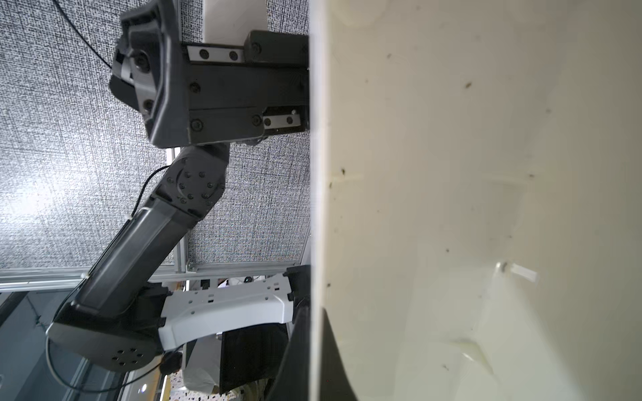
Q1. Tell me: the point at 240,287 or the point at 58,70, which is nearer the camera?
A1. point at 240,287

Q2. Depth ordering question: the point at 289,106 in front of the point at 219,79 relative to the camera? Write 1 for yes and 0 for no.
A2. 0

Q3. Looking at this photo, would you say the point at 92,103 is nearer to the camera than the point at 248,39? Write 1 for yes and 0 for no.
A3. 0

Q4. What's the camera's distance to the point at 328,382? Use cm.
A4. 6.0

